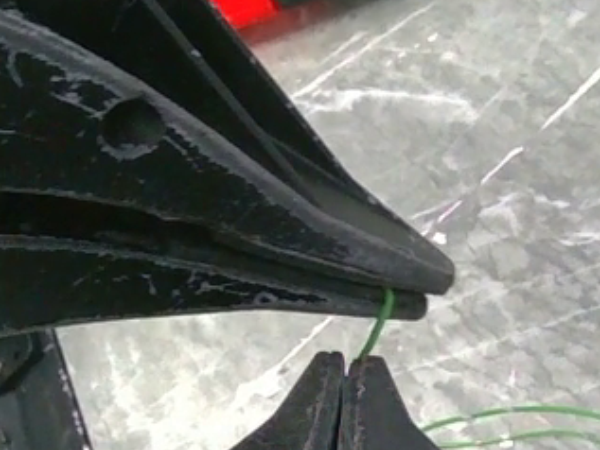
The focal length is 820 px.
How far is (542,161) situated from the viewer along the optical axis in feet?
1.326

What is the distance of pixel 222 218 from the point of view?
126mm

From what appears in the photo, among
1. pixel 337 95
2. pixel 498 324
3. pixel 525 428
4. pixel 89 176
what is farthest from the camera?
pixel 337 95

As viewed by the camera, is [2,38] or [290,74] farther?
[290,74]

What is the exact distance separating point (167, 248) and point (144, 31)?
41mm

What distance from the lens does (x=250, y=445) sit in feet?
0.331

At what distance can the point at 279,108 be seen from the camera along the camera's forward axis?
6.58 inches

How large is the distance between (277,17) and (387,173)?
16.9cm

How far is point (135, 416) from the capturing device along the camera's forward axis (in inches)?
20.08

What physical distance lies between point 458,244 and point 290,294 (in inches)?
11.27

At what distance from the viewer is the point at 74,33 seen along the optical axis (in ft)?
0.422

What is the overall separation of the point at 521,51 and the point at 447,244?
0.372ft

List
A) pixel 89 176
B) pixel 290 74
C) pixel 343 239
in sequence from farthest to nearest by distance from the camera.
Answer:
pixel 290 74 → pixel 343 239 → pixel 89 176

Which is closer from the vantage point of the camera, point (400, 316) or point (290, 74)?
point (400, 316)

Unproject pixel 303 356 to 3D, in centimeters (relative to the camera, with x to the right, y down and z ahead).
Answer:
(0.3, 7.2, 44.9)

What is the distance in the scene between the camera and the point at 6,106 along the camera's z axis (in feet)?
0.309

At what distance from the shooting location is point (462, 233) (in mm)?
417

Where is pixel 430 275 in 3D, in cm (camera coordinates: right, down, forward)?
(2.5, 0.9, 15.3)

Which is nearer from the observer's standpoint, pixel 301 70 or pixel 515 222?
pixel 515 222

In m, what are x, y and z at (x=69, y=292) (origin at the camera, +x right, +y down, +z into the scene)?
(-0.033, 0.010, 0.121)

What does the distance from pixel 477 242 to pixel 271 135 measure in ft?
0.861

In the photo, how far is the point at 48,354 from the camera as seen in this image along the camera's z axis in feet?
1.903

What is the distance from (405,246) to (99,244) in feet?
0.191
